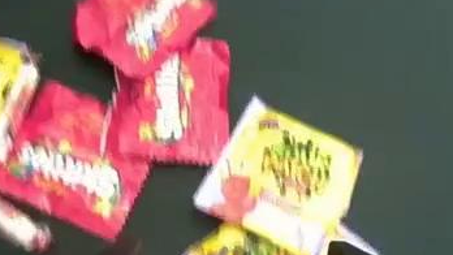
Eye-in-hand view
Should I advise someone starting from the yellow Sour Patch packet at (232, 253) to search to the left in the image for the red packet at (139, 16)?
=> yes
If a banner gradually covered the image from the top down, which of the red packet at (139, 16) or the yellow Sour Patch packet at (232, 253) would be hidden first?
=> the red packet
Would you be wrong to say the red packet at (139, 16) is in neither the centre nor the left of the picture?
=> yes
